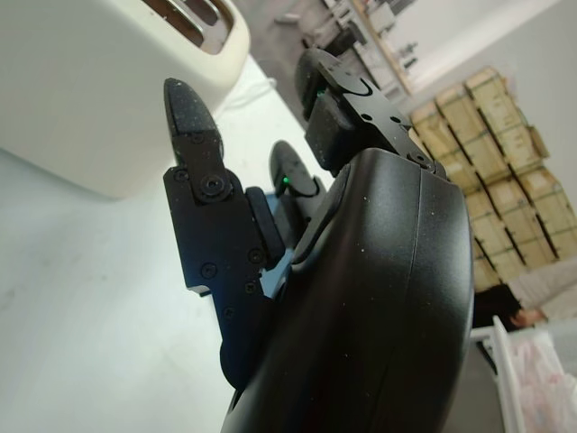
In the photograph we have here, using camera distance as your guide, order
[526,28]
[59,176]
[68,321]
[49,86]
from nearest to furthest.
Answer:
[49,86], [68,321], [59,176], [526,28]

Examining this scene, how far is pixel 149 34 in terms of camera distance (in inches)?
5.29

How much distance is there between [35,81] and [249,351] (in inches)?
7.53

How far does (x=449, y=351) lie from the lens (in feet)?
0.181

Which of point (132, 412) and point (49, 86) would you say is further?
point (132, 412)

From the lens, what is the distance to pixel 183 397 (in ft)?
0.724

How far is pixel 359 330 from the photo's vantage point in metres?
0.053

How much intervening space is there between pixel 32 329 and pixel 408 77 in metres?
3.696

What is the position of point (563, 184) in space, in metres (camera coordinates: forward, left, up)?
(2.569, -2.752, 0.277)

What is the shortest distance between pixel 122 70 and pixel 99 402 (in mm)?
212

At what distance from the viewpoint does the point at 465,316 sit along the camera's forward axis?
5.8 cm

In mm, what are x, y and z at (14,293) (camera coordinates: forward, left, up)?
(174, 174, -53)

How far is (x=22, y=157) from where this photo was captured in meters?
0.194

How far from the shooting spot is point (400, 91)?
3121 mm

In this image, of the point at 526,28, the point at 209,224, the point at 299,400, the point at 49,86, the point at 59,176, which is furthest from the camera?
the point at 526,28

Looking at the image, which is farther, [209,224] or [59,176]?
[59,176]

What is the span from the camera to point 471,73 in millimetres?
2711

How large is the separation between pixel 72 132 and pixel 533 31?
144.87 inches

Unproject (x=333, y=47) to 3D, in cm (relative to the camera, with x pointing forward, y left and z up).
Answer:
(330.1, -63.7, 201.5)

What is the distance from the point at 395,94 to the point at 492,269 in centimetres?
226.2

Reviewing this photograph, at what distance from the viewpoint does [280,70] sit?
8.623 ft

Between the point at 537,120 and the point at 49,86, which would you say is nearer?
the point at 49,86

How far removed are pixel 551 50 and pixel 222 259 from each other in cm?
367.4
